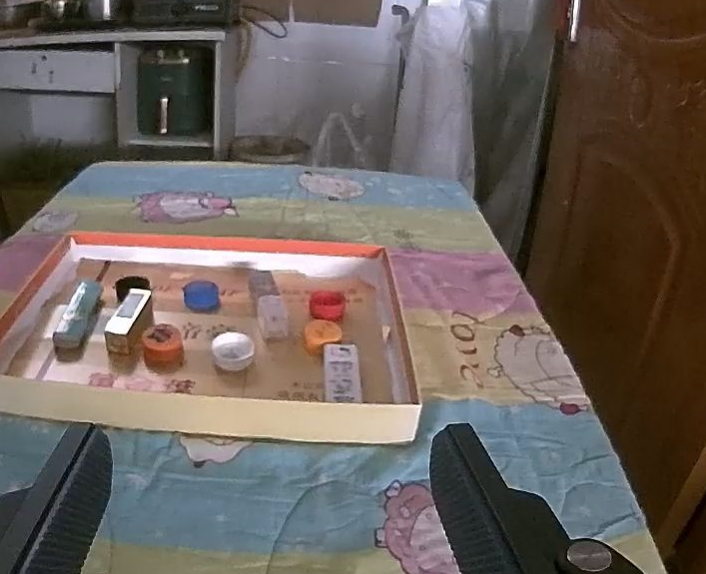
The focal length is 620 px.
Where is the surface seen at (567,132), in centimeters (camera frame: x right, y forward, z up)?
(45.5, 121.1, 31.7)

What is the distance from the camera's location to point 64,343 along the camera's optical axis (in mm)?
428

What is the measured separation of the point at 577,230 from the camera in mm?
1134

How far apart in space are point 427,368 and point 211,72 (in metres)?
1.667

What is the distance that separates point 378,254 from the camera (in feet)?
1.858

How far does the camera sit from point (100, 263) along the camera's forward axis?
1.811 ft

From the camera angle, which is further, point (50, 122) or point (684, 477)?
point (50, 122)

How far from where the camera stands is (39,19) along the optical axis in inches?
66.18

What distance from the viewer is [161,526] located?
30.6 centimetres

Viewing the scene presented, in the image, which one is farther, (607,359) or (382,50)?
(382,50)

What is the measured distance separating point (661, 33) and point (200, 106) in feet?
4.895

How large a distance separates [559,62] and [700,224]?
76.5 centimetres

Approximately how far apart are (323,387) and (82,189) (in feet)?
1.636

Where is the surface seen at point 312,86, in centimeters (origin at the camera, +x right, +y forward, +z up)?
(-14.6, 227.2, 76.6)

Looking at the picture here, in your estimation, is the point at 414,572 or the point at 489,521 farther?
the point at 414,572

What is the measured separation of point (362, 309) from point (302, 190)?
307 millimetres

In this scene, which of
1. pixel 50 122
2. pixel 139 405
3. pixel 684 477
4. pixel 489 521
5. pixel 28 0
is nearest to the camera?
pixel 489 521

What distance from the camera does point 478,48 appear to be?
6.803 ft

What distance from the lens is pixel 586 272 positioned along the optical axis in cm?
107.9

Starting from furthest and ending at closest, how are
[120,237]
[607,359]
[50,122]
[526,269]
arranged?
1. [50,122]
2. [526,269]
3. [607,359]
4. [120,237]

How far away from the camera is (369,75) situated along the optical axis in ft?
7.459

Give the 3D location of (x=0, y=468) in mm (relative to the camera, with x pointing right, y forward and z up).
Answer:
(-209, 317, -112)

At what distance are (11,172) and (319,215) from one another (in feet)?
5.826
